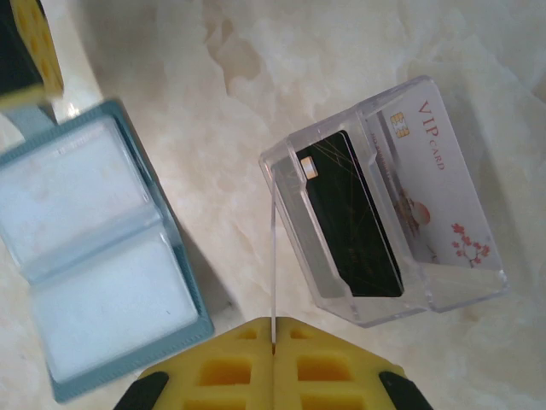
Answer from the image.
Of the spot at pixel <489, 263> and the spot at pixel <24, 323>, the spot at pixel <24, 323> is lower.
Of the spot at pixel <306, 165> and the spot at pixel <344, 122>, the spot at pixel <306, 165> is lower.
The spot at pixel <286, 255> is 0mm above the tabletop.
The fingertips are 119mm off the tabletop.
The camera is 210mm above the tabletop.
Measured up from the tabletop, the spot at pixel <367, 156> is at 54mm.
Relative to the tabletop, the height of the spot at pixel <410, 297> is 49mm.
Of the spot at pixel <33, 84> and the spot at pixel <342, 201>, the spot at pixel <342, 201> is lower.
